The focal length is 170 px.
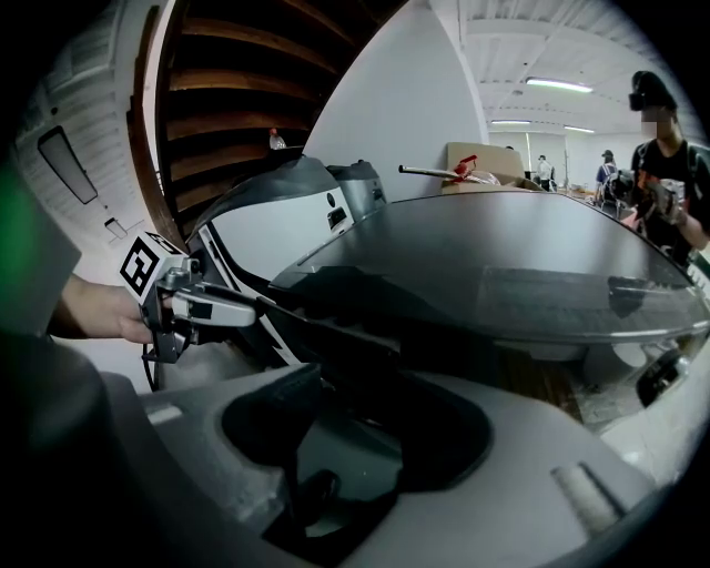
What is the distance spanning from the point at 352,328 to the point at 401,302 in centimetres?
4.0

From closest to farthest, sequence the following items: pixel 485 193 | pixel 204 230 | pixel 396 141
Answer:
pixel 485 193
pixel 204 230
pixel 396 141

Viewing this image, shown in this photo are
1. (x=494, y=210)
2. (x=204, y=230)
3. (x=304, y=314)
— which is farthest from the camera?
(x=204, y=230)

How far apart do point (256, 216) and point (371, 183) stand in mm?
905

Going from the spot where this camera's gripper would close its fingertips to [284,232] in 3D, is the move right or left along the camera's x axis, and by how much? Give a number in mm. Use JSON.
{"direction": "left", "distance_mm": 186}

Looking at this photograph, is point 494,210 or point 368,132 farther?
point 368,132

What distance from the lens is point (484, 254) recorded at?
12.4cm

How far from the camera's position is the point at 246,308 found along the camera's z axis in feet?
0.608

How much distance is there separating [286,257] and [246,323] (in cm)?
30.0

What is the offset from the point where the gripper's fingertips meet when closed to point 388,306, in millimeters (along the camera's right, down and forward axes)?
(29, -37, 5)

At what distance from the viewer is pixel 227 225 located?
401mm

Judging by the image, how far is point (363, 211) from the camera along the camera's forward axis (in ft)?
3.358

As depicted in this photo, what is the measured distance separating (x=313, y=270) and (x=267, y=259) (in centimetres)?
34.3

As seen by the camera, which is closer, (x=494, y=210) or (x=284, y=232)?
(x=494, y=210)

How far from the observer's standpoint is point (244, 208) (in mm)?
370

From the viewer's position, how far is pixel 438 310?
9.9 centimetres

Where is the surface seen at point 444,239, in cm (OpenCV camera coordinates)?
(9.2, -4.6, 15.8)

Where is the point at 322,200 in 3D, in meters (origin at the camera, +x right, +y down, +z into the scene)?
(-0.110, -0.275, 0.514)

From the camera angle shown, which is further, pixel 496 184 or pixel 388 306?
pixel 496 184

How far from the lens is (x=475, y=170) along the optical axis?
0.607 metres

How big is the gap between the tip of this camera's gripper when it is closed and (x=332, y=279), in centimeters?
7.4

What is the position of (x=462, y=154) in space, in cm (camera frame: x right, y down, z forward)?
(77.5, -93.9, 91.5)

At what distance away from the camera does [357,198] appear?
0.979m

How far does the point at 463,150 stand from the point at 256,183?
4.532ft

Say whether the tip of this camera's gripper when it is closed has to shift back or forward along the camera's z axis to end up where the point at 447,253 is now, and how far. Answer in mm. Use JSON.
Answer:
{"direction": "forward", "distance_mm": 31}

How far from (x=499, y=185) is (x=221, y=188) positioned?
190.6 centimetres

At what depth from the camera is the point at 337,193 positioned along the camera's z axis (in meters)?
0.620
